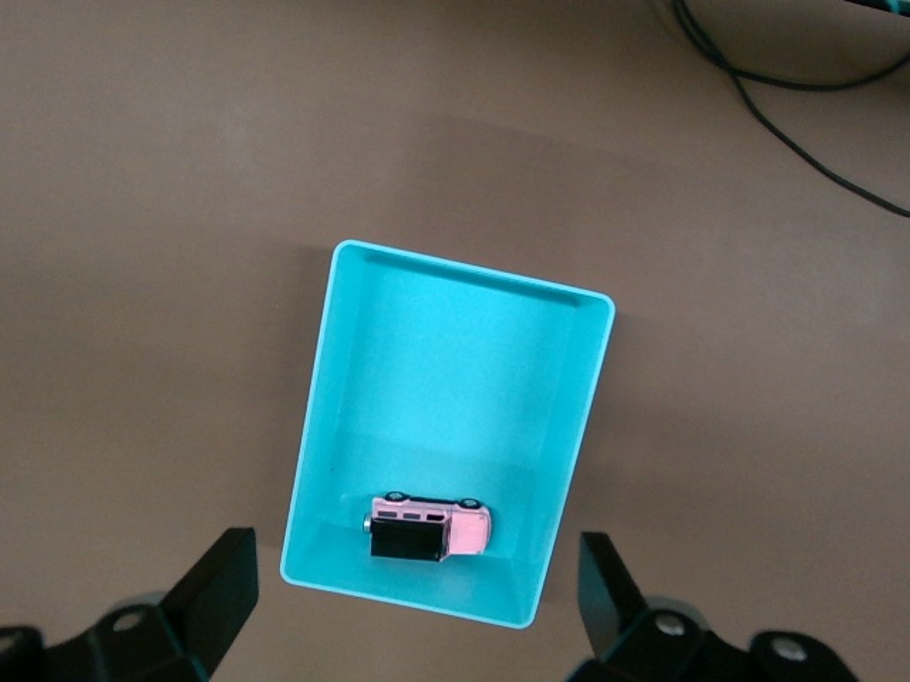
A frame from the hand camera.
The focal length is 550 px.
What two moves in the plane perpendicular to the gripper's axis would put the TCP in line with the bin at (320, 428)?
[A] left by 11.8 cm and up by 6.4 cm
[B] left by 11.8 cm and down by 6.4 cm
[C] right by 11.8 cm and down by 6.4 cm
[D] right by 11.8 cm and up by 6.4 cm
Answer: [B] left by 11.8 cm and down by 6.4 cm
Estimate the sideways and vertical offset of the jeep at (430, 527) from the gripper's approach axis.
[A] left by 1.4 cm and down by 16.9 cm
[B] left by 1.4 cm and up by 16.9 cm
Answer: [A] left by 1.4 cm and down by 16.9 cm
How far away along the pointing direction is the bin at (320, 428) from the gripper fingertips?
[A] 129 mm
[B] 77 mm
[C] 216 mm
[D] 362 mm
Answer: [D] 362 mm
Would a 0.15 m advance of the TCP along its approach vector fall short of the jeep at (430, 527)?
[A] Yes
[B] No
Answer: [A] Yes
